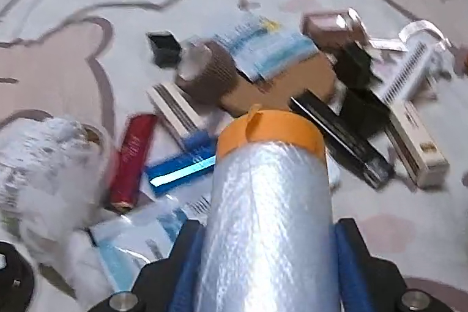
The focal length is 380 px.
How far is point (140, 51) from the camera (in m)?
0.334
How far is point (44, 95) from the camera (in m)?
0.299
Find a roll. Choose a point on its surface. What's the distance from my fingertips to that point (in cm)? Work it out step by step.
Where the fingertips would meet: at (264, 232), depth: about 13.1 cm
Roll: at (267, 304), depth: about 8.5 cm
Forward = object depth - fingertip depth = 8.5 - 13.1 = -4.6 cm
Right of the fingertips: about 0.1 cm
Down from the fingertips: about 0.6 cm
Total distance = sqrt(forward^2 + right^2 + down^2) = sqrt((-4.6)^2 + 0.1^2 + 0.6^2) = 4.6 cm
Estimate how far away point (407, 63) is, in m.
0.261
